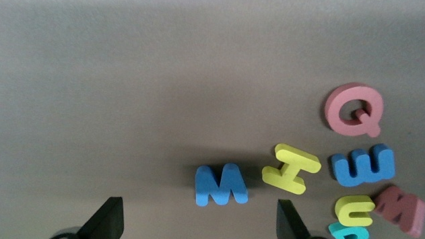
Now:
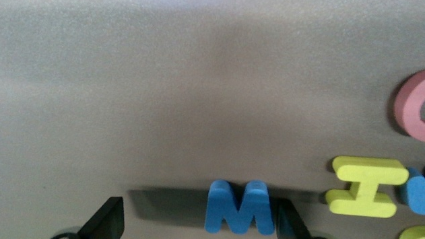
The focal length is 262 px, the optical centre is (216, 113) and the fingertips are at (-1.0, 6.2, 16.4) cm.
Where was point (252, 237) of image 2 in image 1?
[231, 205]
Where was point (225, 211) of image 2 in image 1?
[209, 187]
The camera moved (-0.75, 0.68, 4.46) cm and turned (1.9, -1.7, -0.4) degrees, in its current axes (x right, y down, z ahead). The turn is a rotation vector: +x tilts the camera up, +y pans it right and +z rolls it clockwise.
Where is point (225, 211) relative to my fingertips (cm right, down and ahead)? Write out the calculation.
Same point in image 1: (209, 187)
Lens distortion: small
Corrected for the turn = (209, 187) rotated by (-1.9, 1.7, 0.4) degrees = (216, 196)
Disparity in y = 196 - 211 = -15 px
Pixels from centre = 196 - 113 = 83 px
Depth = (focal length × move down - pixels from centre × move ahead) / disparity = (262 × 0.68 - 83 × 4.46) / (-15) = (178.16 - 370.18) / (-15) = -192.02 / (-15) = 12.8 cm
Right of the camera = (x - centre x) × depth / focal length = (225 - 216) × 12.8 / 262 = 0.4 cm
Down from the camera = (y - centre y) × depth / focal length = (211 - 113) × 12.8 / 262 = 4.8 cm
From the fingertips = (right, down, depth) - fingertips = (0.4, 4.8, 12.8) - (-1.0, 6.2, 16.4) = (1.4, -1.4, -3.6) cm
Is that point where the fingertips would close? maybe
